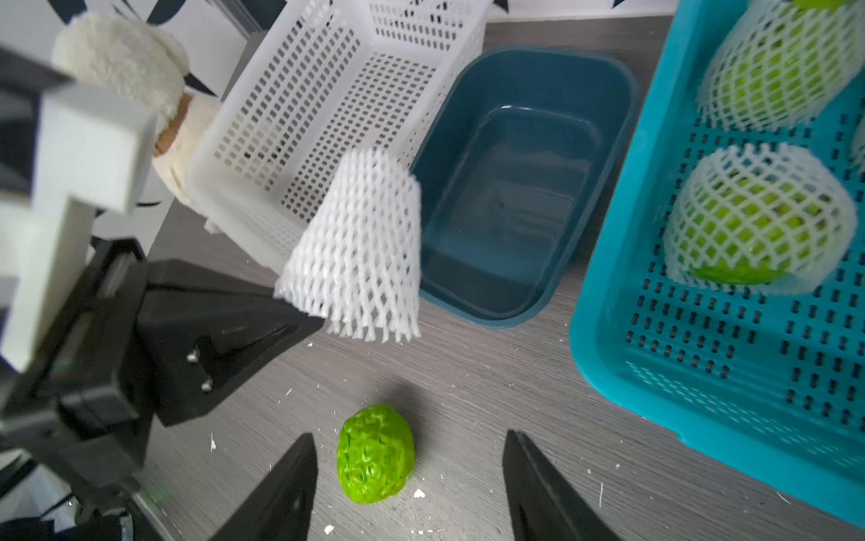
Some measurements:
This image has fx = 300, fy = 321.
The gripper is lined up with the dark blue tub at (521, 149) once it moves 4in right and 2in up.
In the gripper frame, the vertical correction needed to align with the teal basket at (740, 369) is 3in down.
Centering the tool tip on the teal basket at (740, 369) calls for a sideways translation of 9in right.
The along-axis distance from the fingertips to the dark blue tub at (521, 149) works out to 11in.
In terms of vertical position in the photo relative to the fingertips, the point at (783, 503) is further down.
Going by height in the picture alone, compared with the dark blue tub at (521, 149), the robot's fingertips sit lower.
